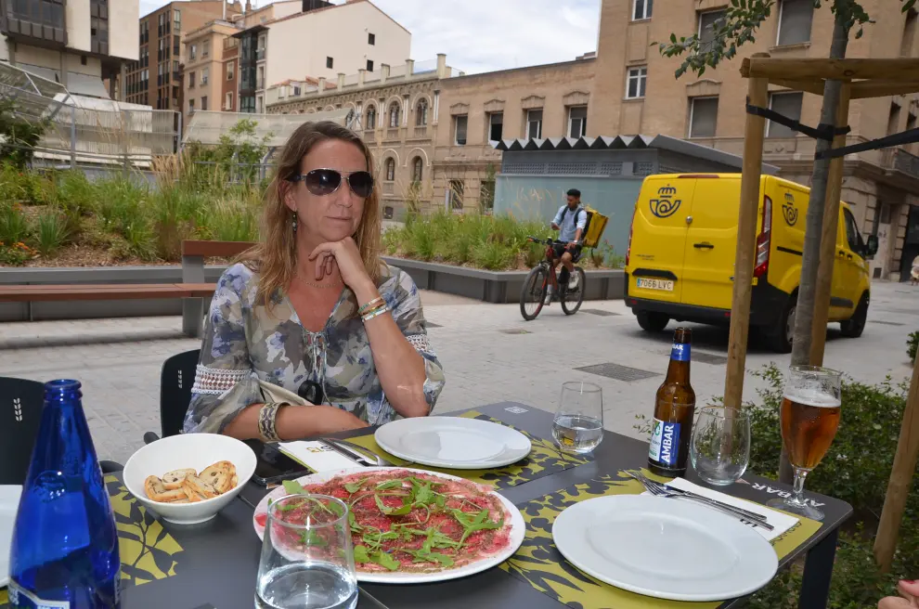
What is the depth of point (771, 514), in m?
1.432
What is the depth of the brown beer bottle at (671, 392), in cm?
160.2
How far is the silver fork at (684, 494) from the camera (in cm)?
142.6
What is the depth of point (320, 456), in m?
1.560
